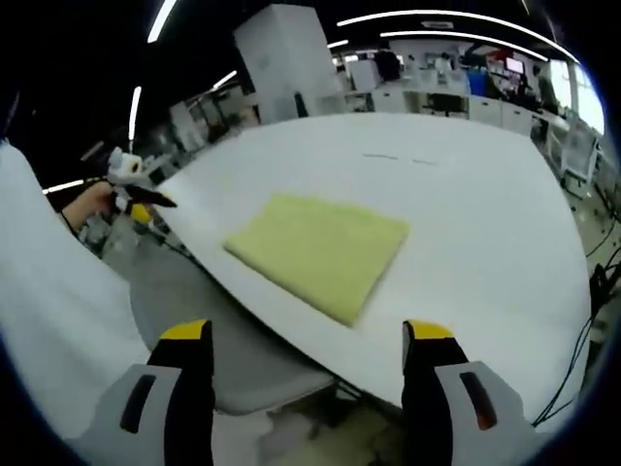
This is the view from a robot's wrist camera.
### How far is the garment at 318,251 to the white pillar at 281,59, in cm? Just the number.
320.7

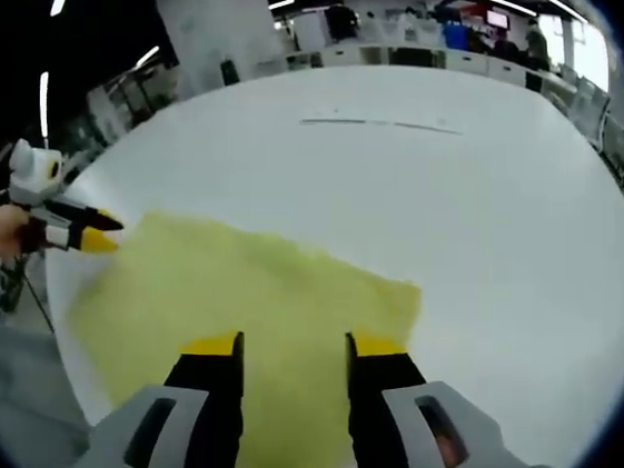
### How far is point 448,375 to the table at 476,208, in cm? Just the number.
16.0

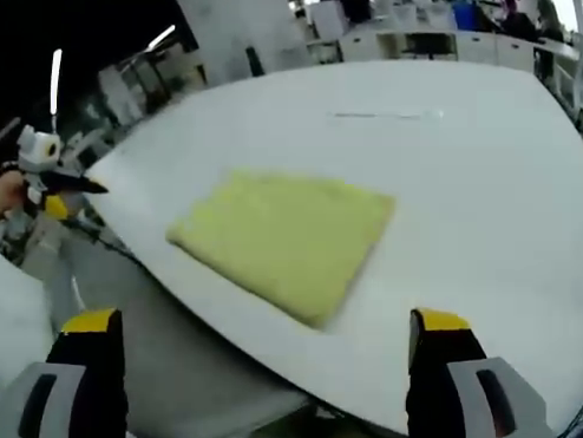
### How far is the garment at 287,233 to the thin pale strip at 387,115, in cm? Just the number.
41.1

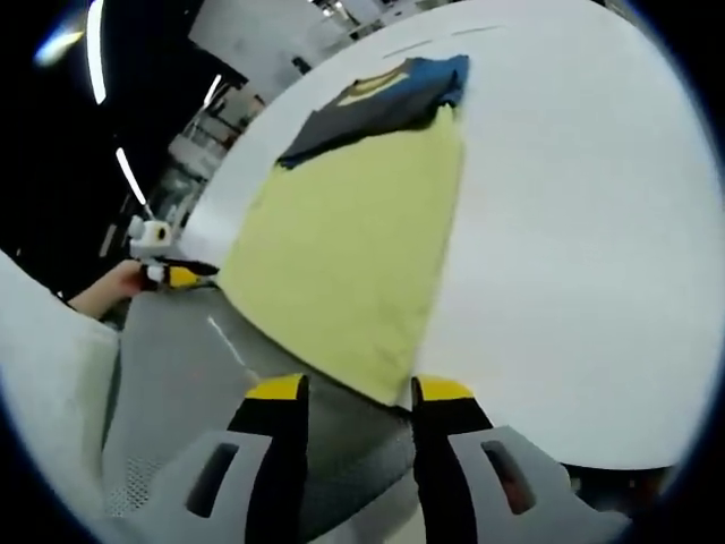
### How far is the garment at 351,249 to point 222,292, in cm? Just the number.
29.6

